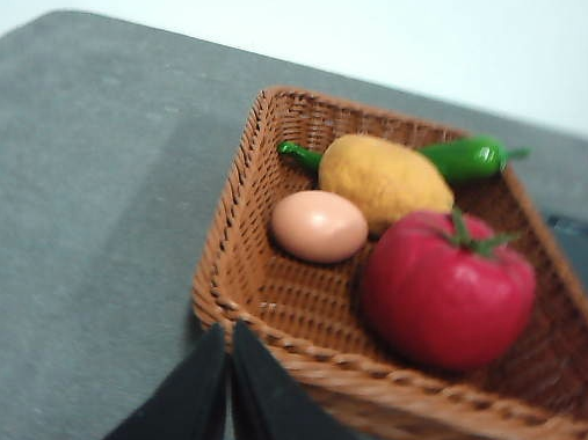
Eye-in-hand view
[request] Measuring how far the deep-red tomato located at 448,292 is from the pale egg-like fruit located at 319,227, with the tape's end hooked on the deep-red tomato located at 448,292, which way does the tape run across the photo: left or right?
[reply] left
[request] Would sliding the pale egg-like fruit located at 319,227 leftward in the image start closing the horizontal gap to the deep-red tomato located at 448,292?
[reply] no
